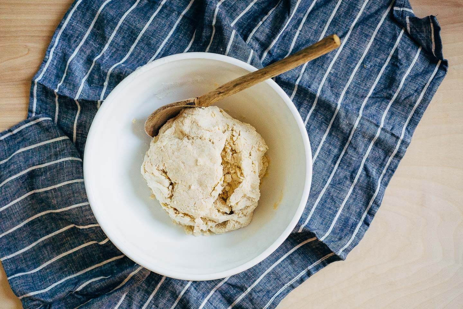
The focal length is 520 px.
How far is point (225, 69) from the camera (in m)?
0.631
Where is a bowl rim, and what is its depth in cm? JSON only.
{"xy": [94, 141], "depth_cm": 62.4}
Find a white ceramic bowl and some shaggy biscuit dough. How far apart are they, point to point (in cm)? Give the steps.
White ceramic bowl: pixel (133, 193), depth: about 67.5 cm
Shaggy biscuit dough: pixel (206, 170), depth: about 62.5 cm
Offset in the image plane: about 10.1 cm
Depth offset = 67.5 - 62.5 = 5.0 cm
Straight-line distance = sqrt(offset in the image plane^2 + depth offset^2) = sqrt(10.1^2 + 5.0^2) = 11.3 cm
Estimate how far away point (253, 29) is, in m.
0.717
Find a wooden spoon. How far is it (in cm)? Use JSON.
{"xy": [240, 83], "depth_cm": 58.0}
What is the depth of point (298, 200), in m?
0.625
